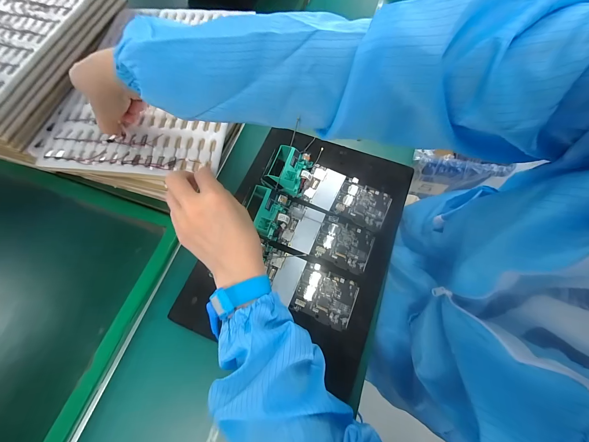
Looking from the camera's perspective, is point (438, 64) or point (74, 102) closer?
point (438, 64)

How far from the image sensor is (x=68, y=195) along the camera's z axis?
15.96 inches

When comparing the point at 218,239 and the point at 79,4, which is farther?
the point at 79,4

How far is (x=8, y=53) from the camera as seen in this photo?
1.134ft

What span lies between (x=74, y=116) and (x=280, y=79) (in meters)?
0.329

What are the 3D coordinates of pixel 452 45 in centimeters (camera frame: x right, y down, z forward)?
(10.3, -11.5, 16.8)

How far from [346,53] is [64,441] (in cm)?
46.9

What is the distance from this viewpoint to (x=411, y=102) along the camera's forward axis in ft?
0.630

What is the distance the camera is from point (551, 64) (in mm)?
147

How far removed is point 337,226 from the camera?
375 mm

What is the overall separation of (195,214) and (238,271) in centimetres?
7.0

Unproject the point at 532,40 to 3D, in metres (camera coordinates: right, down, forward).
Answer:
(0.140, -0.106, 0.151)

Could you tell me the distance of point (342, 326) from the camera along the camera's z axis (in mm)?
325

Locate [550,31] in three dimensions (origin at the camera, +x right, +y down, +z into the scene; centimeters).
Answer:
(14.8, -10.9, 14.9)

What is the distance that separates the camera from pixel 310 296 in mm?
340

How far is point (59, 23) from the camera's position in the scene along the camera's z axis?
14.39 inches

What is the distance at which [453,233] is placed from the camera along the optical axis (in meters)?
0.330

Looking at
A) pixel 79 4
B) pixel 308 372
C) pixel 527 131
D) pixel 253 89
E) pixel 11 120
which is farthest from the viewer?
pixel 79 4

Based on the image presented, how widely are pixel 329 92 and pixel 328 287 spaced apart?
237 mm

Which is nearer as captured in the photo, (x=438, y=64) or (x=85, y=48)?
(x=438, y=64)

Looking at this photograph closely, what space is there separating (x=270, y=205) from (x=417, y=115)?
214 mm

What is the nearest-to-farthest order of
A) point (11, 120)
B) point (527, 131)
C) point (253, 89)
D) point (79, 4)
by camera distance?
point (527, 131)
point (253, 89)
point (11, 120)
point (79, 4)

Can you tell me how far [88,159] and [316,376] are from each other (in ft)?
1.230
